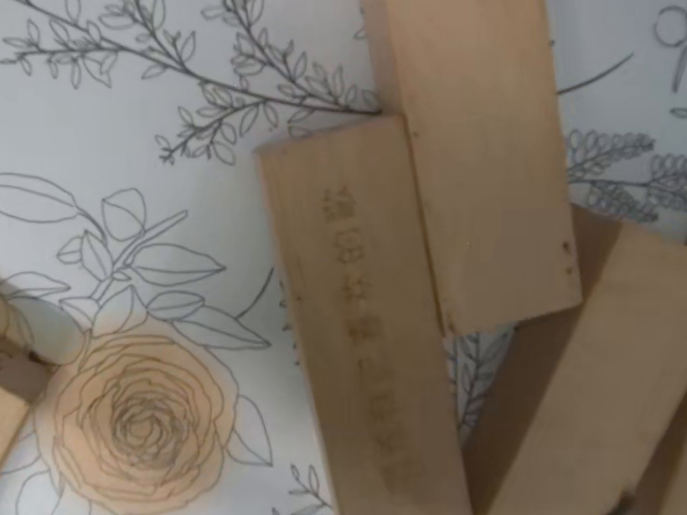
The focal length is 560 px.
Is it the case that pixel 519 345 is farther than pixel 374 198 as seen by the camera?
Yes

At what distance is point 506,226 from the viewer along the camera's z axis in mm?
109

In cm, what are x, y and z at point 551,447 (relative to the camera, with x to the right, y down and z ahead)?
(3.8, 3.4, 12.3)

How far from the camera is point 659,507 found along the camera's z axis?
130mm

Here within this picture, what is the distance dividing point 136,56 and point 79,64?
0.035 ft

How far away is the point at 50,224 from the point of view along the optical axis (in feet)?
0.329

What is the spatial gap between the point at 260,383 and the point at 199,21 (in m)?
0.069

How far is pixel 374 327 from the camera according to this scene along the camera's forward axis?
0.351 feet

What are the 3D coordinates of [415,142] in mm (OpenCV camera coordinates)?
(11, -19, 101)

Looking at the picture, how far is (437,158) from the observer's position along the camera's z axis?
0.338 feet

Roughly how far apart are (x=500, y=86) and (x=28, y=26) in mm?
84

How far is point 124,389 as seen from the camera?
111mm

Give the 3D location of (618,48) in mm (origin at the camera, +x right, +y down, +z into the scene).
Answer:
(50, -37, 120)

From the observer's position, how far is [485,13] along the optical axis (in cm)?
9.9

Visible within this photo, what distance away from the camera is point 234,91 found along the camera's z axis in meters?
0.104

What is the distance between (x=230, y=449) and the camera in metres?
0.120

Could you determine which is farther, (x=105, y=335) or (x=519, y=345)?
(x=519, y=345)

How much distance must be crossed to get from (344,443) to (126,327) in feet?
0.156

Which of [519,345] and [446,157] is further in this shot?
[519,345]

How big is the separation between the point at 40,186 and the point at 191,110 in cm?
3.2

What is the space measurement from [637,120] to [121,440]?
120 mm
